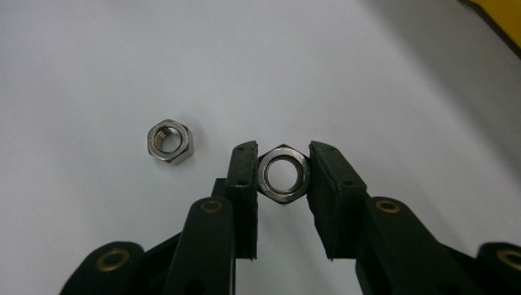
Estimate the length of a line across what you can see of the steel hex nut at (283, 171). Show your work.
Physical span ≈ 2.0 cm
Endpoints: (283, 145), (283, 203)
Span in the image = 203 - 145 = 58 px
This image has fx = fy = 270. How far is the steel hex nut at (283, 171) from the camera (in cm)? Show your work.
Distance from the camera = focal length · physical span / span in the image = 270 · 2.0 / 58 = 9.3 cm
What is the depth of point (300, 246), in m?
0.136
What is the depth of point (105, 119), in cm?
14.9
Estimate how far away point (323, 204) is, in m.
0.084
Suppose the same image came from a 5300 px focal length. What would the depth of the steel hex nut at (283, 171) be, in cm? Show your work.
Distance from the camera = focal length · physical span / span in the image = 5300 · 2.0 / 58 = 182.8 cm
